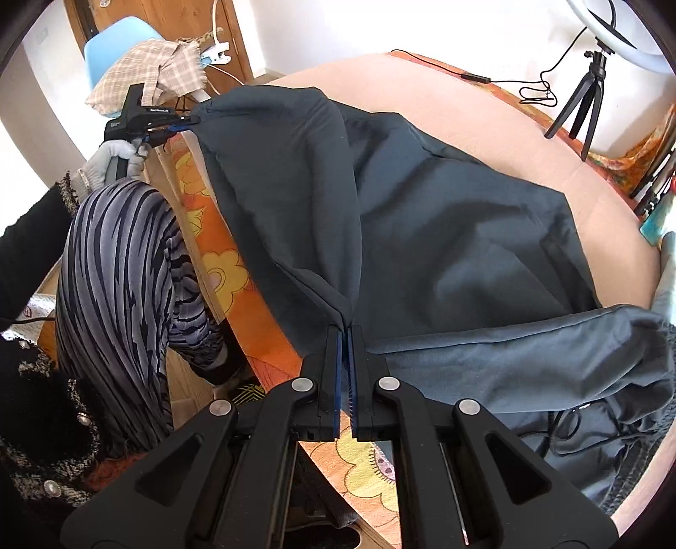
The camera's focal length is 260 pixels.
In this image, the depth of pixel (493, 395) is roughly 13 cm.
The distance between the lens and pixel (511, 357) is 14 cm.
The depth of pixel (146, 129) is 19 cm.
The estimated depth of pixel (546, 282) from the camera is 17 cm.
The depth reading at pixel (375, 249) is 19 cm.
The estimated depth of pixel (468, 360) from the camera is 15 cm.
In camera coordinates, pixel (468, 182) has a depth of 21 cm.
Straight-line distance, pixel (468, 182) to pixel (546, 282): 11 cm.
